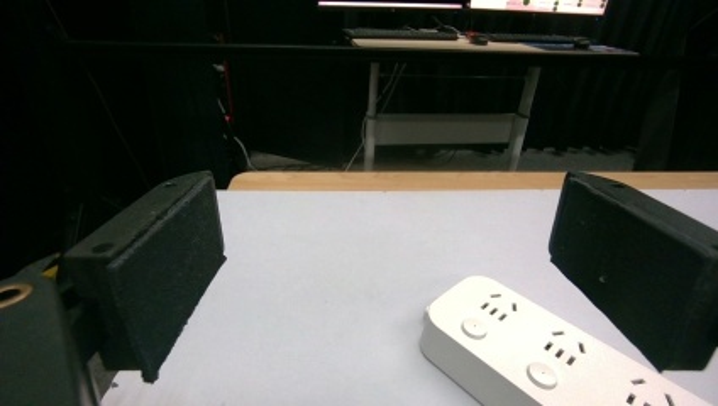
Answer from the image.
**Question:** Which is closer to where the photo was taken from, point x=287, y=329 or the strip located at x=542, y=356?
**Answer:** strip located at x=542, y=356

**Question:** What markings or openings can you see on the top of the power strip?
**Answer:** Its top has groups of dark slots, with round white buttons beside them.

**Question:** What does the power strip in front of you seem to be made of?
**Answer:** It seems to be made of white plastic.

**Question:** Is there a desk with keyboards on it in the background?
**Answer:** Yes, there is.

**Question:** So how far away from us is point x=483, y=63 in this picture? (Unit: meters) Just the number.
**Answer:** 1.112

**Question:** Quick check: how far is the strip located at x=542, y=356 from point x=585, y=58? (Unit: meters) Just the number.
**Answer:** 1.211

